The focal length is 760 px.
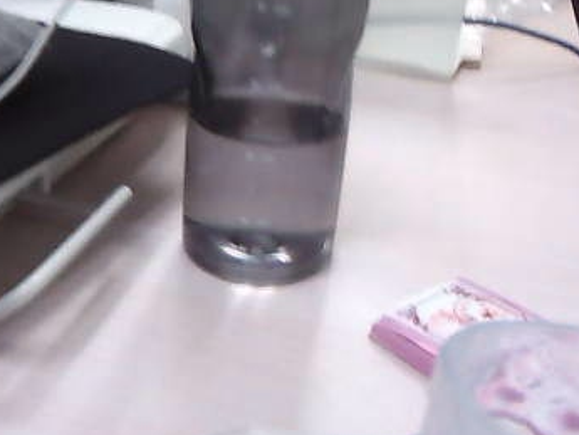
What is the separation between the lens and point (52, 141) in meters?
0.296

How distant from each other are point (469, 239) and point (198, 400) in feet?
0.580

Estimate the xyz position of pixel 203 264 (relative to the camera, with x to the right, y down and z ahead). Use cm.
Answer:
(-3.8, 2.1, 33.4)

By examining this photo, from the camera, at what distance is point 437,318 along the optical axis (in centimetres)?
30.7

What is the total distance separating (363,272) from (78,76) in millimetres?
161

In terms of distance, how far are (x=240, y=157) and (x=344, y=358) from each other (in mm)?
89

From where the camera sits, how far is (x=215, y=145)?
305 mm

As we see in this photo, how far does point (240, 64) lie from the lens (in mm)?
287

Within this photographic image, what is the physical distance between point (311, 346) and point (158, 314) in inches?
2.48

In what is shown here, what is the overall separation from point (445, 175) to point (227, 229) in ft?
0.572

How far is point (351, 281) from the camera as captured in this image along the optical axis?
34.0 centimetres

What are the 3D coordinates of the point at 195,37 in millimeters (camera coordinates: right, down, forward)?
(-37, -70, 297)

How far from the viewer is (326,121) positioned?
0.305 meters

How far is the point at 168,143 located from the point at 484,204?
184 mm

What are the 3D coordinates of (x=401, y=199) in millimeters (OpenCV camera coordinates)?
(61, -10, 415)

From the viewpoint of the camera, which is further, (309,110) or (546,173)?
(546,173)

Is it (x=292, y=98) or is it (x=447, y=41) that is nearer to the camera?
(x=292, y=98)

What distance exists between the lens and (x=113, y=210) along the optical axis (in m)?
0.309

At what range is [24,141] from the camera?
0.961 feet

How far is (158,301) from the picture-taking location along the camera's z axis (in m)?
0.312

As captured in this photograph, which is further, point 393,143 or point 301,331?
point 393,143
